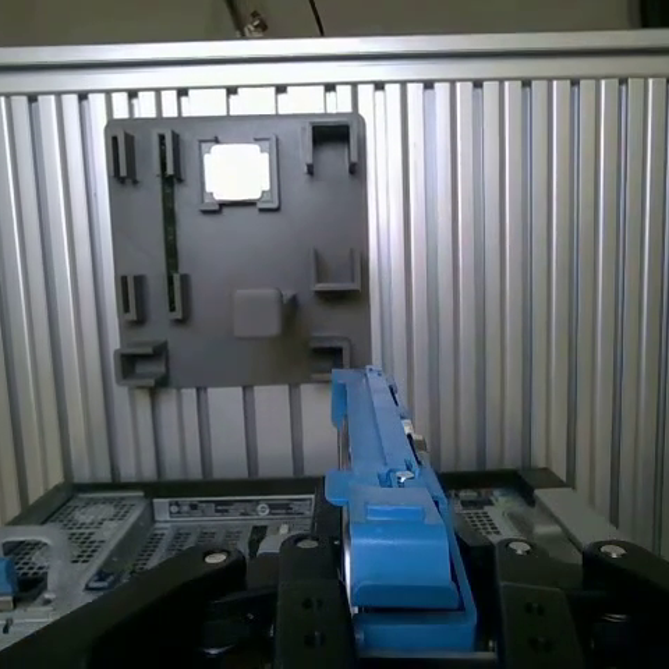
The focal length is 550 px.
- further back: the small square chip seen at 237,173 or the disk seen at 379,516: small square chip
- the grey fixture tray seen at 240,264_width (centimeters): 20.3
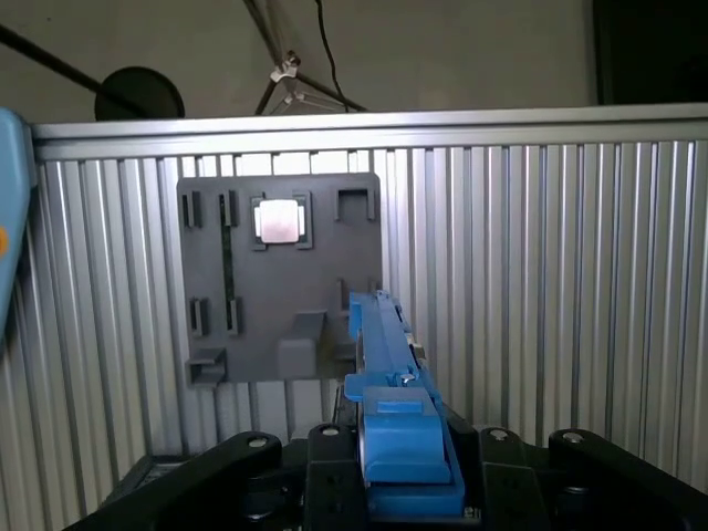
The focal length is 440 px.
- the small square chip seen at 278,219_width (centimeters): 5.0
